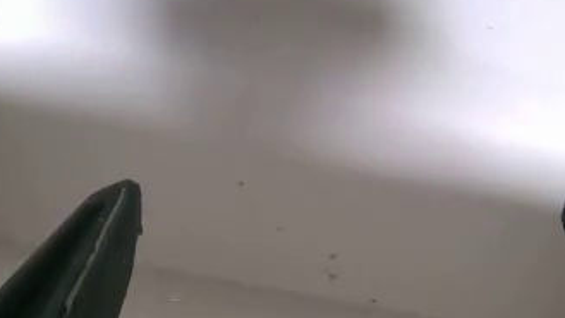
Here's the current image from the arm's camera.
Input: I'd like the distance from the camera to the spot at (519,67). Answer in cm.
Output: 28.7 cm.
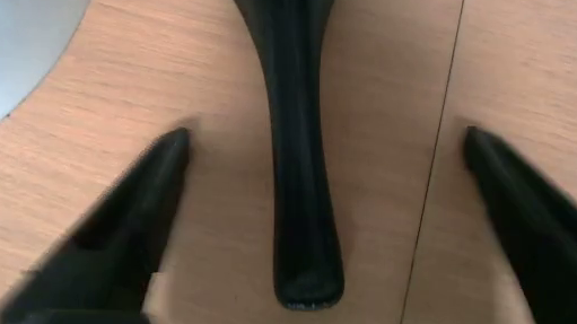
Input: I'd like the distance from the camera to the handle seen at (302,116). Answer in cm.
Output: 11.5 cm.
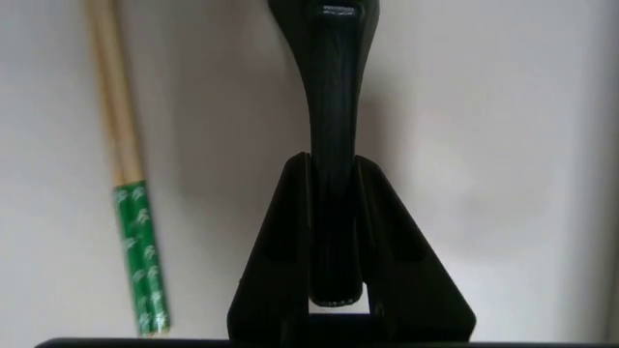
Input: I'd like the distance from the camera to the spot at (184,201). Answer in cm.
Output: 16.2 cm.
